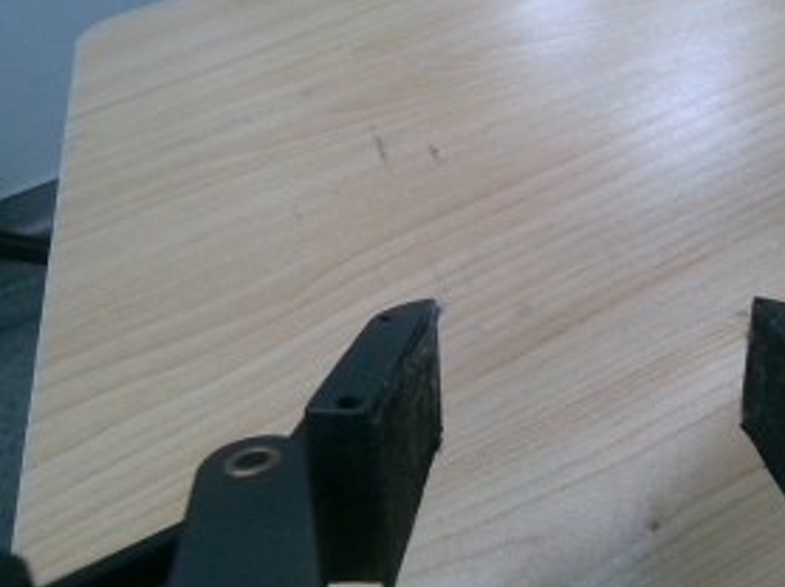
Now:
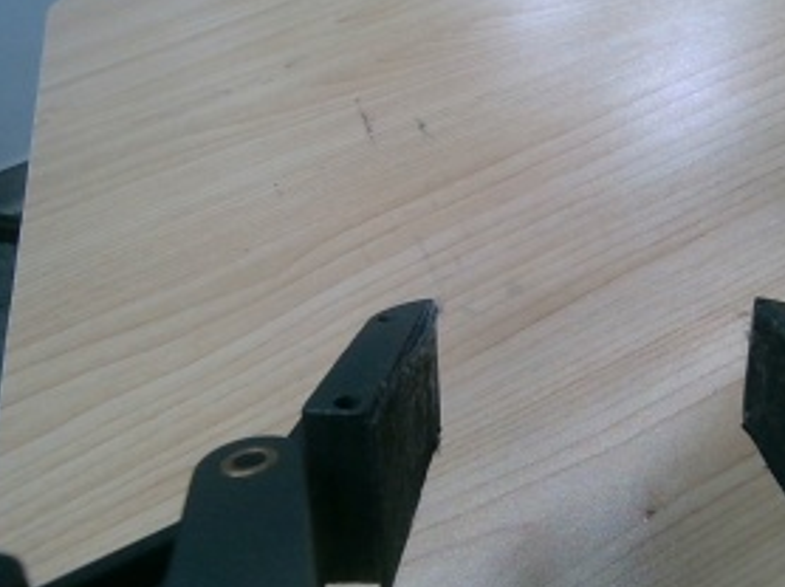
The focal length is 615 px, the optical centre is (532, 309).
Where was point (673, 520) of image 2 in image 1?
[677, 533]
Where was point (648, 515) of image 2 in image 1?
[652, 528]
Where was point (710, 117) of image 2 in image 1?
[712, 143]
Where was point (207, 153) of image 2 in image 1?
[228, 178]
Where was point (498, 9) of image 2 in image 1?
[508, 40]
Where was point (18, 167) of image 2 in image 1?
[36, 190]
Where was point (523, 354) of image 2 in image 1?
[532, 372]
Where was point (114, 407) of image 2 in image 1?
[139, 423]
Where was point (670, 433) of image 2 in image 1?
[674, 449]
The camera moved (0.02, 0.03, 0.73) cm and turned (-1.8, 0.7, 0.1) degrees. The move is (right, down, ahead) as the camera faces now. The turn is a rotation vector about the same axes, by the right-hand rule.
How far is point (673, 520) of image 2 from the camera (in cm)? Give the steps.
In image 1: (677, 533)
Lens distortion: small
Corrected for the turn = (677, 533) rotated by (1.8, -0.7, -0.1) degrees = (668, 511)
Shift in y = 511 - 520 = -9 px, too small to triangulate
Depth by eye: about 14.7 cm
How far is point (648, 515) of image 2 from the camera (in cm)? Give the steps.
In image 1: (652, 528)
Lens distortion: small
Corrected for the turn = (652, 528) rotated by (1.8, -0.7, -0.1) degrees = (643, 506)
Shift in y = 506 - 515 = -9 px, too small to triangulate
Depth by eye: about 14.9 cm
